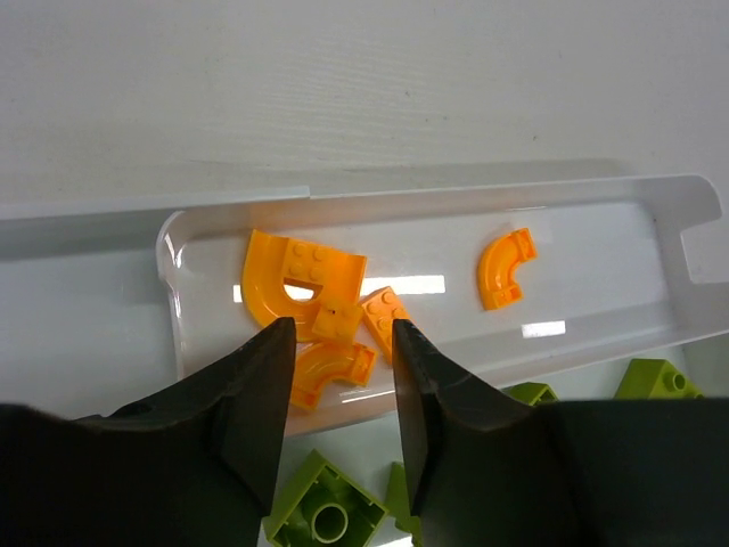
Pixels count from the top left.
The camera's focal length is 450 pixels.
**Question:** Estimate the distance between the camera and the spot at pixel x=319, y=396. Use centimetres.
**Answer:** About 17.5cm

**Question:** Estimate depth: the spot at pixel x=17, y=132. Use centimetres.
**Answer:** About 16.5cm

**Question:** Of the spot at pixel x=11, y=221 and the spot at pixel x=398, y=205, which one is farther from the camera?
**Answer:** The spot at pixel x=398, y=205

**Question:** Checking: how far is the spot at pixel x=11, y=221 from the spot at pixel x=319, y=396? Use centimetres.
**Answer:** About 11.5cm

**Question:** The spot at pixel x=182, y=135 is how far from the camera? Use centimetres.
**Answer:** About 18.3cm

